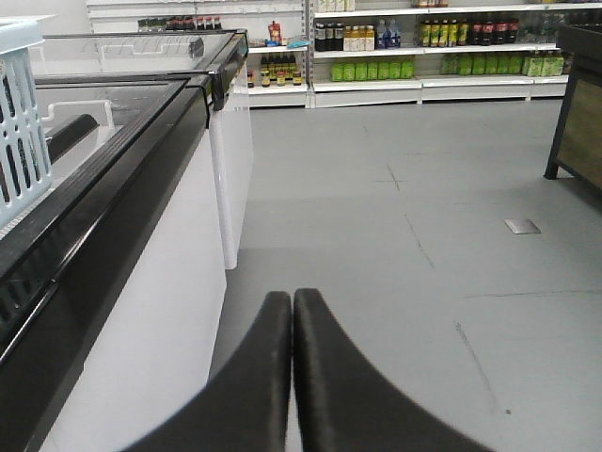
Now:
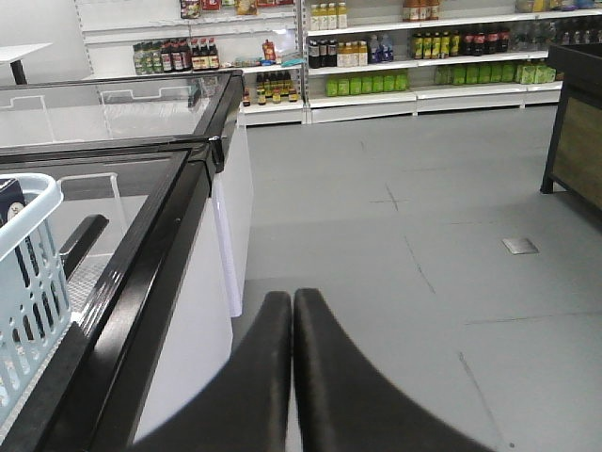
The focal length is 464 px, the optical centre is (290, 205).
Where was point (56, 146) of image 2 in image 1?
[51, 75]
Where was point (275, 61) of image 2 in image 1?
[280, 43]
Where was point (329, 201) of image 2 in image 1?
[330, 179]
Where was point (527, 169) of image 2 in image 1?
[531, 156]
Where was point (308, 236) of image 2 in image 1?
[307, 210]
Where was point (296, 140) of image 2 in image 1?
[299, 123]
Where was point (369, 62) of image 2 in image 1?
[375, 47]
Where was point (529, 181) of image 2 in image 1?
[533, 167]
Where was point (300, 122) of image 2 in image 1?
[303, 106]
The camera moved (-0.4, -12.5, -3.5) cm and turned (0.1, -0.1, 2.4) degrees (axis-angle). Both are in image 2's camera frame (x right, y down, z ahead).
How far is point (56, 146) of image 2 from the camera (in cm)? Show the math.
Match in image 1: (51, 75)
Lens distortion: small
Without the rotation = (51, 75) rotated by (-0.1, 0.1, -2.4) degrees = (47, 86)
Parallax in y = 86 - 146 = -60 px
Pixels from centre = 86 - 205 = -119 px
Depth = (focal length * move down - pixels from centre * move ahead) / parallax = (464 * (-12.5) - (-119) * (-3.5)) / (-60) = (-5800 - 416.5) / (-60) = -6216.5 / (-60) = 103.6 cm
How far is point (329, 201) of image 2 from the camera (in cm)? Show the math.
Match in image 1: (330, 179)
Lens distortion: small
Without the rotation = (330, 179) rotated by (-0.1, 0.1, -2.4) degrees = (330, 178)
Parallax in y = 178 - 201 = -23 px
Pixels from centre = 178 - 205 = -27 px
Depth = (focal length * move down - pixels from centre * move ahead) / parallax = (464 * (-12.5) - (-27) * (-3.5)) / (-23) = (-5800 - 94.5) / (-23) = -5894.5 / (-23) = 256.3 cm
